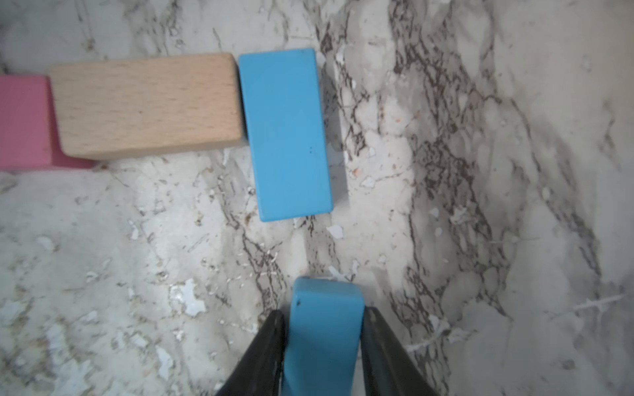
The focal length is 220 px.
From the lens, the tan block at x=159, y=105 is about 3 in away.
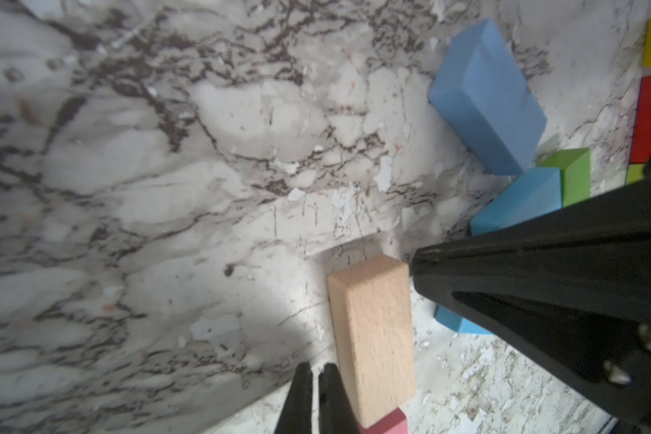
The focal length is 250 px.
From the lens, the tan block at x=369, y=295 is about 3 in away.
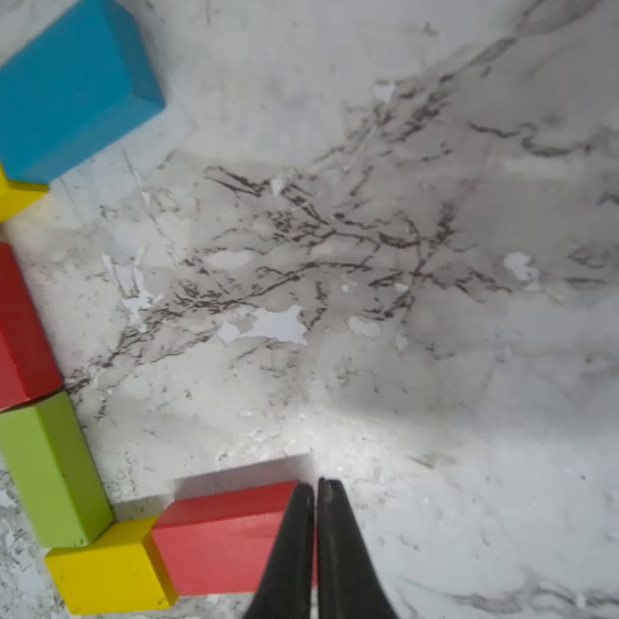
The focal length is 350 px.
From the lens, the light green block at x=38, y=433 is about 5 in away.
